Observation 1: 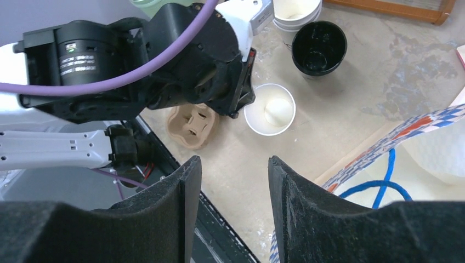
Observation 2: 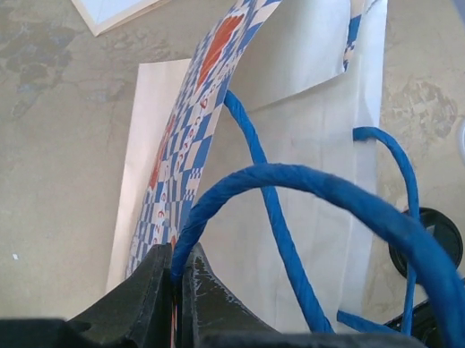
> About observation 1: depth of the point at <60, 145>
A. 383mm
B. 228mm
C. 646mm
A.
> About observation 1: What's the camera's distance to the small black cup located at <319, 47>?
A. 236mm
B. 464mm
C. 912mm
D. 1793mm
B.
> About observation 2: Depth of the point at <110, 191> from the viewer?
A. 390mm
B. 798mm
A.
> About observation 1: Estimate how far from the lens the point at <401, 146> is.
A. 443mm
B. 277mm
A.
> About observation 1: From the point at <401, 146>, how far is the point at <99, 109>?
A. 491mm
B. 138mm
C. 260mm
A.
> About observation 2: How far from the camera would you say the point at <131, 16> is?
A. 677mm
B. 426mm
B.
